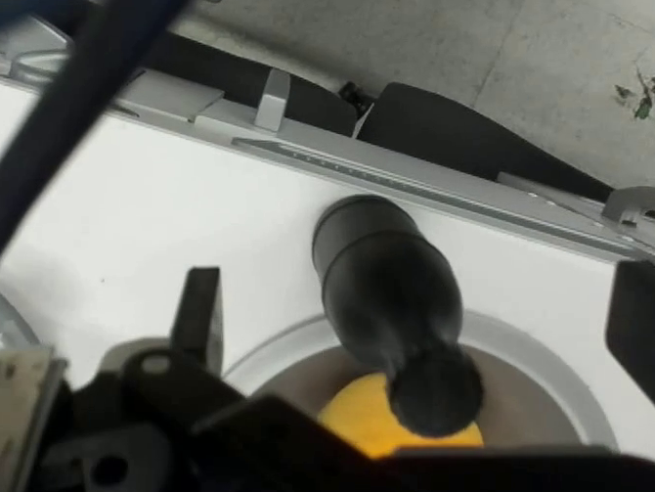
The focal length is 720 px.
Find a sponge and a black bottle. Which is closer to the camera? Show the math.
Sponge: pixel (355, 415), depth ~ 25.3 cm
Black bottle: pixel (385, 273), depth ~ 16.5 cm
Depths: 16.5 < 25.3
Closer: black bottle
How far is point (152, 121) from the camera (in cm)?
24.0
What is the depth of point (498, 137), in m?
0.629
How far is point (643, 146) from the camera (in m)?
1.126
